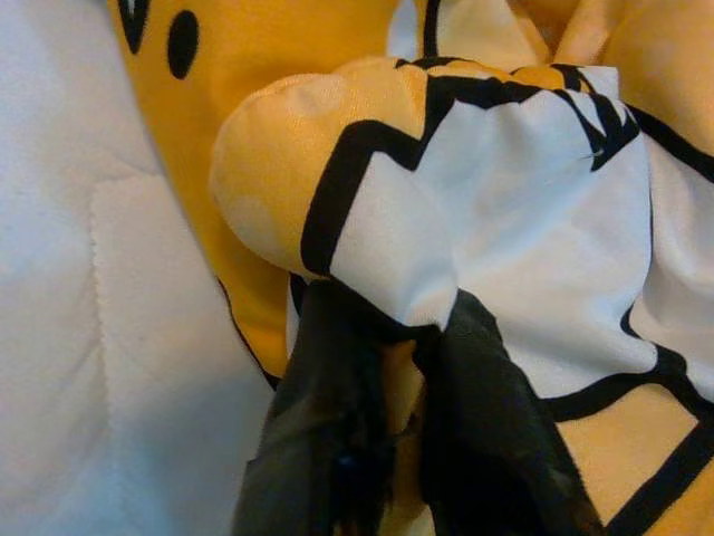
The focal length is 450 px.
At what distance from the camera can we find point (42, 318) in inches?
4.80

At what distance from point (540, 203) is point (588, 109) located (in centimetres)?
2.2

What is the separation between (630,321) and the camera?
0.11 metres

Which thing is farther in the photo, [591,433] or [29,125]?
[29,125]

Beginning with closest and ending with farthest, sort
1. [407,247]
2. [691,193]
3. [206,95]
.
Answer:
[407,247] < [206,95] < [691,193]

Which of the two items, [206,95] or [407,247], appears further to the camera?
[206,95]

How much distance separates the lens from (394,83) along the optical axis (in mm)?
73

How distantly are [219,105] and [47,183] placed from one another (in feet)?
0.22

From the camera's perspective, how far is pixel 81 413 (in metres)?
0.13

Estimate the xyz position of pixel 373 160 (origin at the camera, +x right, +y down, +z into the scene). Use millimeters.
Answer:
(2, -15, 66)

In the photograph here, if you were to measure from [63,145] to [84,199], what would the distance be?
16 mm

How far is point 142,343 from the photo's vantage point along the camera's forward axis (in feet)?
0.43

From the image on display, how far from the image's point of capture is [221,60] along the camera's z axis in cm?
9.0

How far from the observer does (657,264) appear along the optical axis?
0.11 meters

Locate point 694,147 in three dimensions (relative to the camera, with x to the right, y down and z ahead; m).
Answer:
(0.083, -0.029, 0.111)

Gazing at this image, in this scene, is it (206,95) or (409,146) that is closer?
(409,146)

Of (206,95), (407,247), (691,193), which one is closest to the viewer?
(407,247)

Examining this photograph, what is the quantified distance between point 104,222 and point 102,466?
0.07m

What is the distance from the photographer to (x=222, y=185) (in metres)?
0.07

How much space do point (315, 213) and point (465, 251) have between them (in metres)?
0.04

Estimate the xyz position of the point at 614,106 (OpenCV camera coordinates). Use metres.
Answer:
(0.061, -0.038, 0.107)

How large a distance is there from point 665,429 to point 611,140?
0.07m

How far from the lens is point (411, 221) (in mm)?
68
